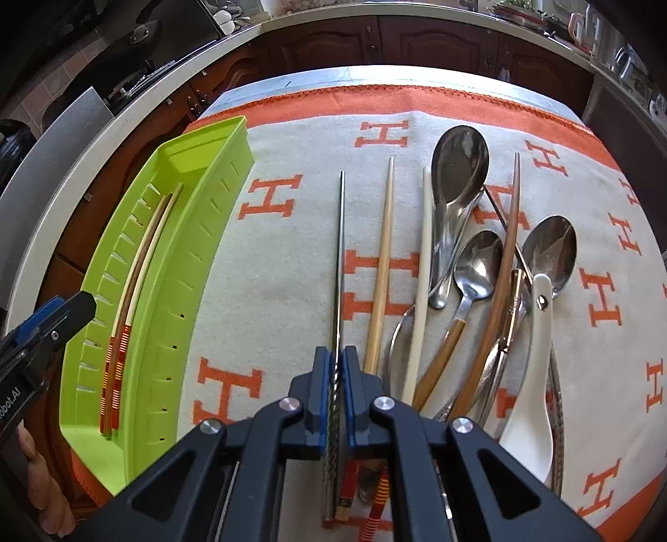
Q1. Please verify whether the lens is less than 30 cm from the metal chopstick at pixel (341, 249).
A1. Yes

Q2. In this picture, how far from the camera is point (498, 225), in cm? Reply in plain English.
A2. 14.6 cm, roughly.

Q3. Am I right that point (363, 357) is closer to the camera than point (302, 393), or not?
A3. No

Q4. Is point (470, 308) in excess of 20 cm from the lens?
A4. No

